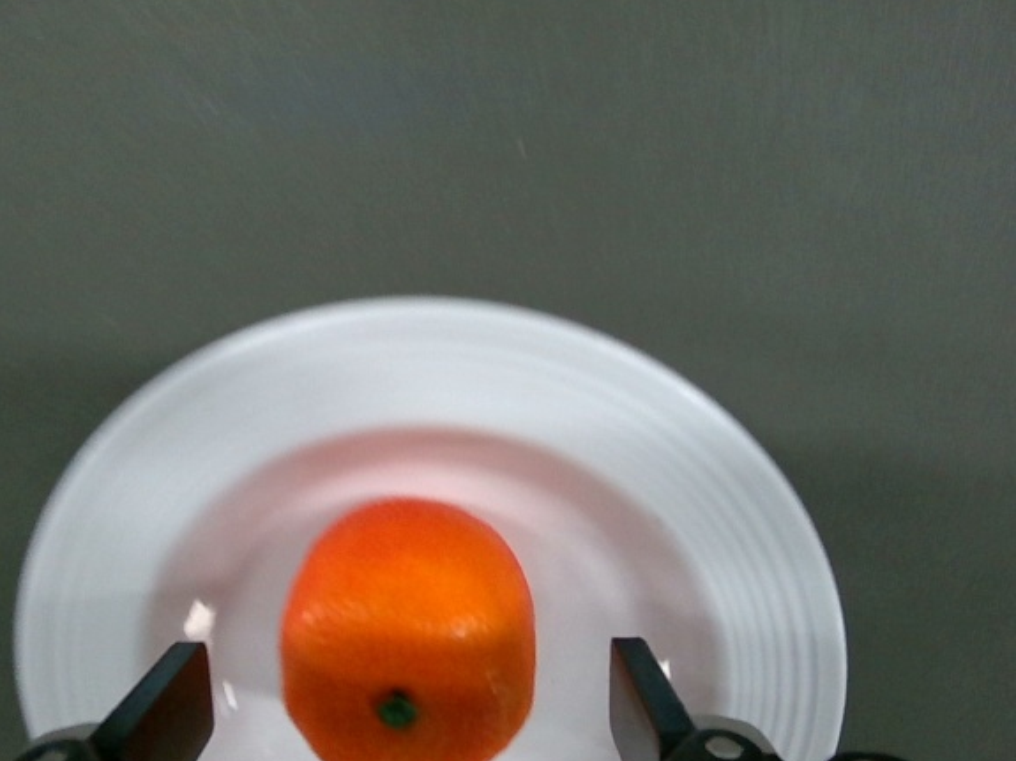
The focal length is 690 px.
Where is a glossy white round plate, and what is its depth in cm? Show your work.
Position in the image: (652, 525)
Opposite edges: (25, 570), (829, 570)
Apparent span = 829 - 25 = 804 px
Actual span ≈ 20.4 cm
Depth = focal length * actual span / apparent span = 690 * 20.4 / 804 = 17.5 cm
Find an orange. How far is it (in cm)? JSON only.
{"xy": [409, 640], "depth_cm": 14.1}
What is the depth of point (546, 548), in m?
0.189
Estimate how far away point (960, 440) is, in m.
0.191
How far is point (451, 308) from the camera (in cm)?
15.8
